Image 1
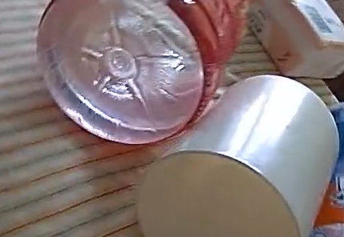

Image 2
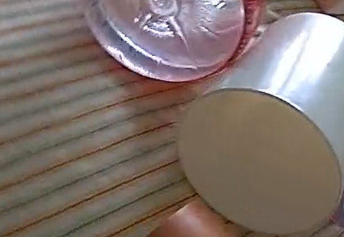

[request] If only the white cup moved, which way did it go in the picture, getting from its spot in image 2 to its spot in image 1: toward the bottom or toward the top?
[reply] toward the bottom
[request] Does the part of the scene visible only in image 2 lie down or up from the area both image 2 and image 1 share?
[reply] down
